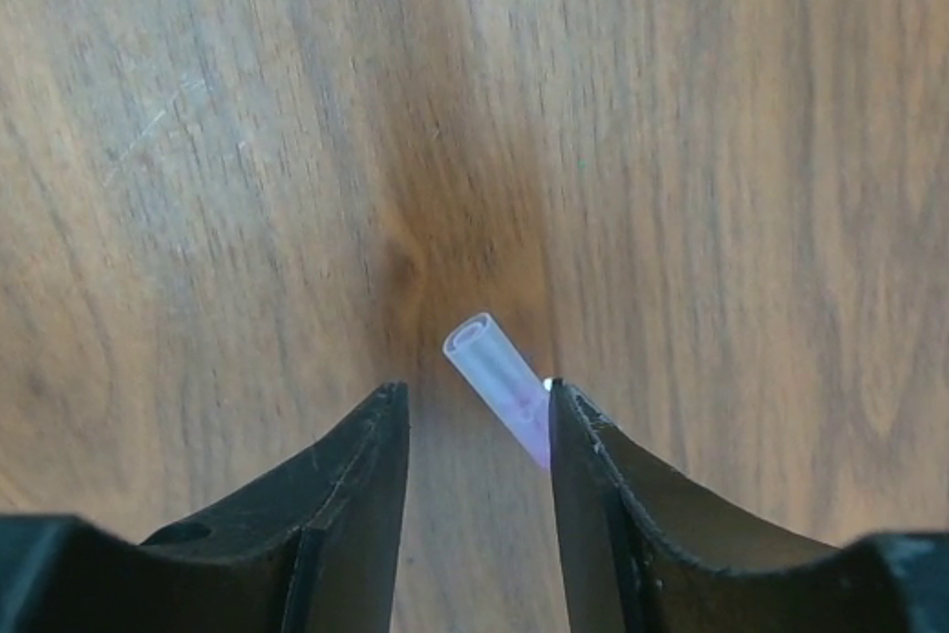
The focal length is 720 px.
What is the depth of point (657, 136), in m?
0.15
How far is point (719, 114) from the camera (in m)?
0.15
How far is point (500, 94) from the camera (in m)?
0.15
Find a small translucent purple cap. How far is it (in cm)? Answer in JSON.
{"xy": [492, 364], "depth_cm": 16.3}
